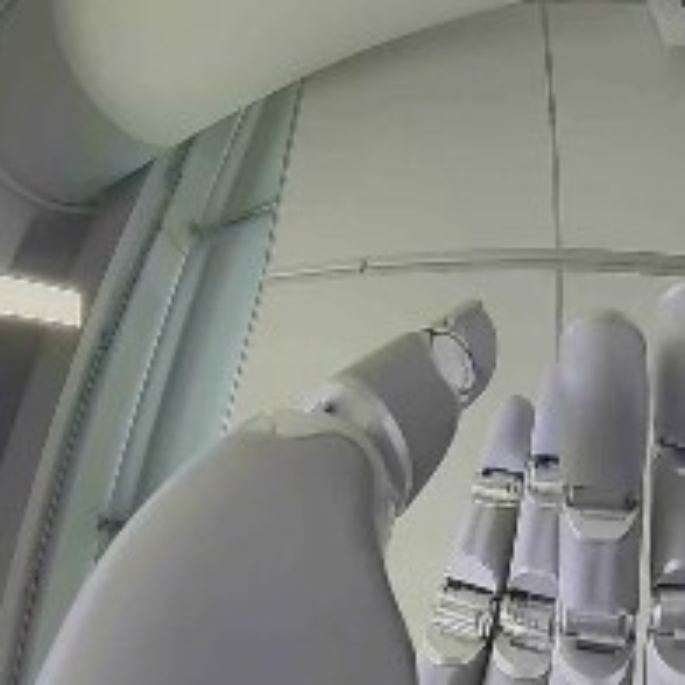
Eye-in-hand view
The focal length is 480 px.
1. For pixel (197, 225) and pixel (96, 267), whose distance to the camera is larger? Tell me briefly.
Pixel (197, 225).
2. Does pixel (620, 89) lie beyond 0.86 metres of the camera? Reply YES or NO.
YES.
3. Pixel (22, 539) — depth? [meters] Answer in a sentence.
I'd estimate 1.29 metres.
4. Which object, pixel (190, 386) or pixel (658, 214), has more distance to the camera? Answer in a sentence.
My answer is pixel (190, 386).
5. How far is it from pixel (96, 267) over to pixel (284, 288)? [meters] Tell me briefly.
0.97 metres or so.
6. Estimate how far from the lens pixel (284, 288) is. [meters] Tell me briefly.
Depth: 1.46 metres.
